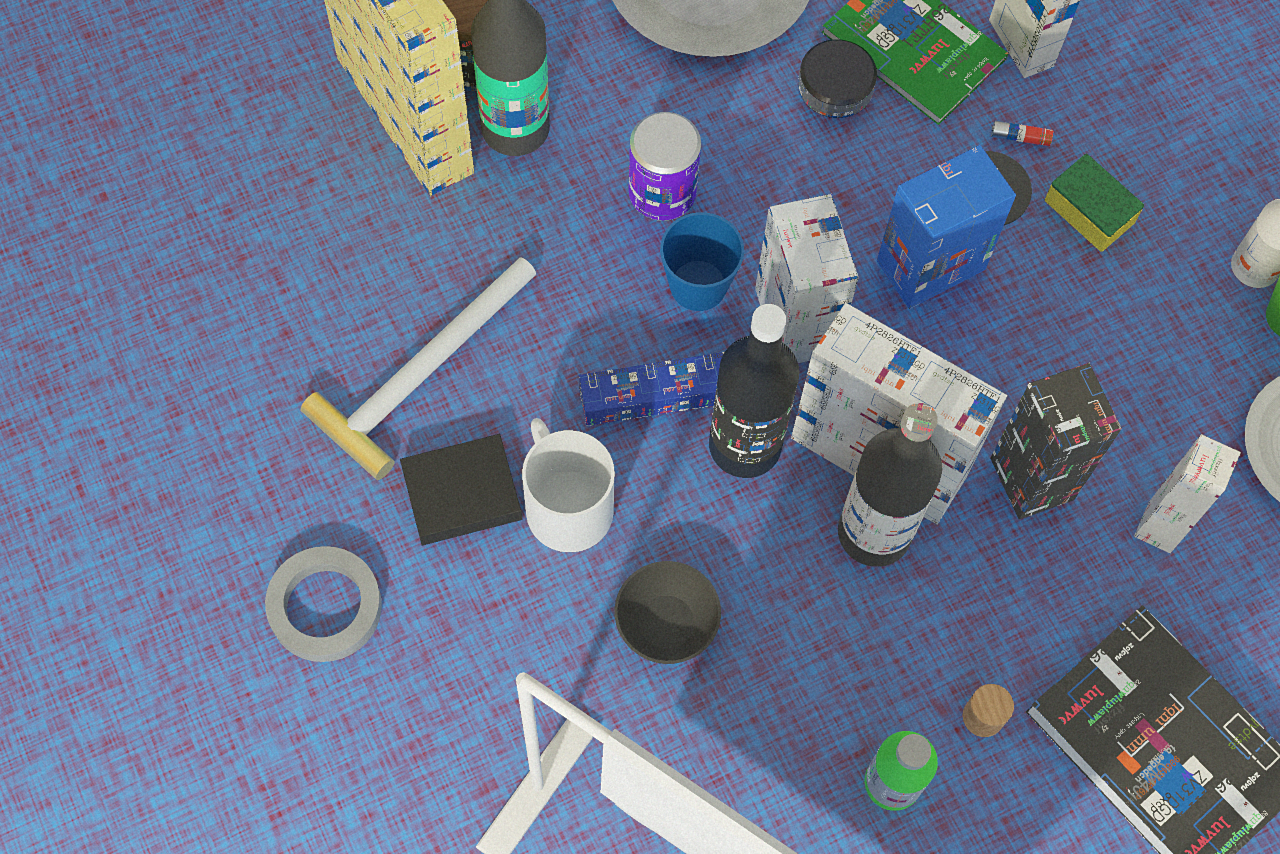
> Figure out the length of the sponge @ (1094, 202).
Best guess, 0.09 m.
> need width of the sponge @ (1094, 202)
Looks like 0.07 m.
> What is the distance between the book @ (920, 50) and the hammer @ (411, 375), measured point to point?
Just about 0.69 m.
